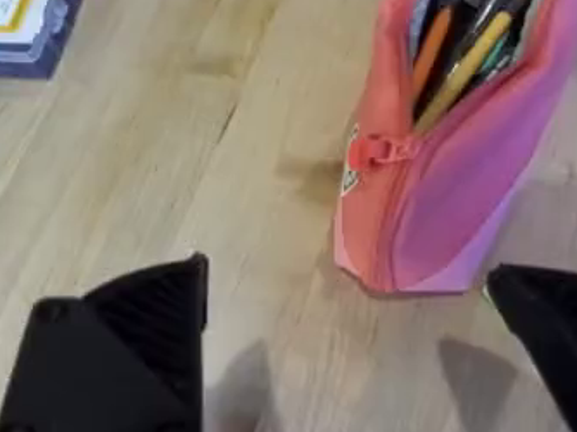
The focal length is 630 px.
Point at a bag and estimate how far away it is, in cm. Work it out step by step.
Pixel: (432, 175)
Opposite edges: (368, 73), (550, 115)
Size in pixels = √((550 − 368)² + (115 − 73)²) = 187 px
Actual size ≈ 9.4 cm
Depth = focal length × actual size ÷ size in pixels = 630 × 9.4 ÷ 187 = 31.7 cm
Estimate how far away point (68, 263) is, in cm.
41.7
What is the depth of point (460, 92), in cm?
36.3
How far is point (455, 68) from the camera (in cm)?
37.0
